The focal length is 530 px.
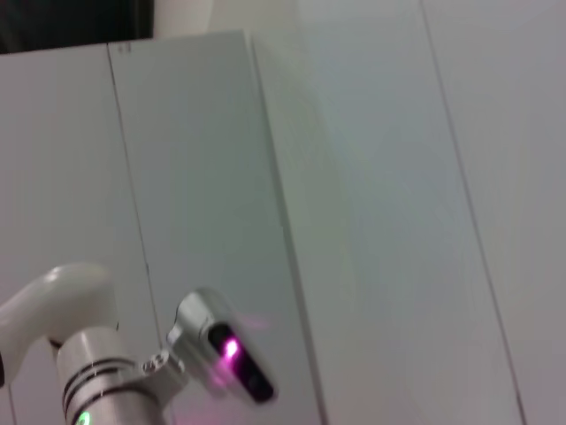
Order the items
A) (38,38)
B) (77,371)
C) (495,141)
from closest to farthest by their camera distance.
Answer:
(77,371)
(495,141)
(38,38)

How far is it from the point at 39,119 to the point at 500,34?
1.266 meters

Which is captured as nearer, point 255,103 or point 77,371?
point 77,371

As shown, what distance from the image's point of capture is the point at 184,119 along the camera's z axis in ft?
4.857

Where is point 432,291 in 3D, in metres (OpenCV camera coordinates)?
(0.196, 0.105, 0.733)

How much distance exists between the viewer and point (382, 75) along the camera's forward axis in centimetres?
75.8

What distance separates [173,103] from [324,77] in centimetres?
63.0

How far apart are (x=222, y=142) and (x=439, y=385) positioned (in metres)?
0.930

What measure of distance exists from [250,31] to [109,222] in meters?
0.639

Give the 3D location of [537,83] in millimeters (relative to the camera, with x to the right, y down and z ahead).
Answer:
(223, -117, 485)

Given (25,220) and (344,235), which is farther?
(25,220)

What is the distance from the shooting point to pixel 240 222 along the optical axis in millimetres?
1464

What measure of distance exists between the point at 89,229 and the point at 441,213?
1033mm

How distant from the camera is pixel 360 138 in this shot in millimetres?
876

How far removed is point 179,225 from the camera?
144.6 centimetres

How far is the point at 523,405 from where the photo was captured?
1.966 ft

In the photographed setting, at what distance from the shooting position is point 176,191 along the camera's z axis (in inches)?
57.31

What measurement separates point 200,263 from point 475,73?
3.338 feet

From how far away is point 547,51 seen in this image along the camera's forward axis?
0.465 meters

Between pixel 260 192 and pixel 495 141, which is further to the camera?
pixel 260 192

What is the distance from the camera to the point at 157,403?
412mm

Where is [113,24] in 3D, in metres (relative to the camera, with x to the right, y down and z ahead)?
(-1.507, -1.633, 4.647)

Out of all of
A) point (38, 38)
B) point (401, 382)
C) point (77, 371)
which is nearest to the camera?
point (77, 371)
